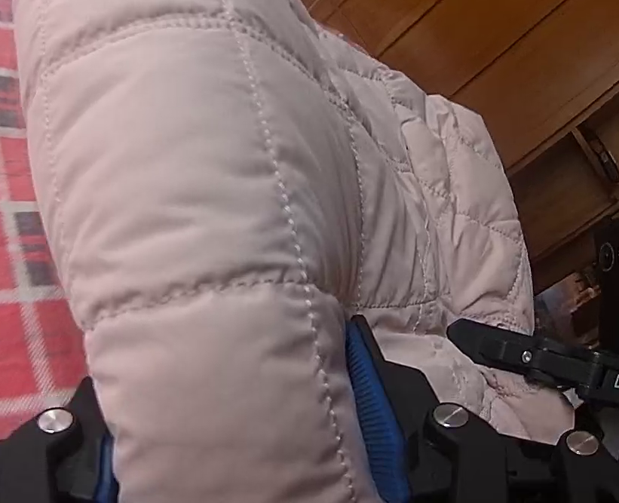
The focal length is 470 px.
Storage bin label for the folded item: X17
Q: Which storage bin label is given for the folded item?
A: X17
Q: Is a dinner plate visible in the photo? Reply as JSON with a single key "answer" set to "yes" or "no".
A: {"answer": "no"}
Q: Depth to the pale pink quilted puffer jacket at pixel [189, 149], please. I need it in centimetres. Use a full sentence.
A: The camera sees the pale pink quilted puffer jacket at pixel [189, 149] at a depth of 9.3 cm.
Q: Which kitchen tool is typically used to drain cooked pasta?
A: A colander
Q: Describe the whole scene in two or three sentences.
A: A gripper with black jaws is holding a puffy, pale pink quilted item with stitched seams. A red plaid fabric lies at the left, and brown wooden panels and shelving appear at the upper right. Another black mechanical finger reaches in from the right side.
Q: How far does the point at [397, 470] lie from the point of view of this shot in centimetres? Use a full sentence.
A: In camera coordinates, the point at [397, 470] has a depth of 8.0 cm.
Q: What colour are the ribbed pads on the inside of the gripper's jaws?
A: Blue
